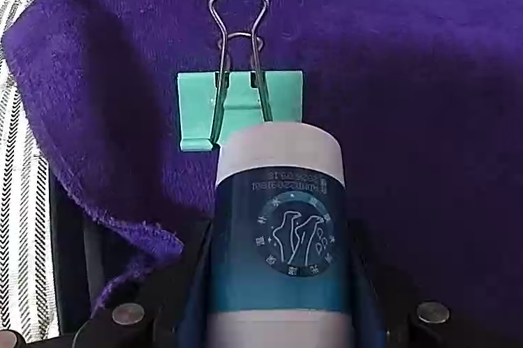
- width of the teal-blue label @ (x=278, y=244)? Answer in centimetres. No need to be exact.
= 3
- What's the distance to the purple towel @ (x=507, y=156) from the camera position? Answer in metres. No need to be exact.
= 0.15
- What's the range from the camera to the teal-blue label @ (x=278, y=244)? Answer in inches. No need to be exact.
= 4
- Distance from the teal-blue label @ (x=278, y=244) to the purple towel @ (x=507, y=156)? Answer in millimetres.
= 107
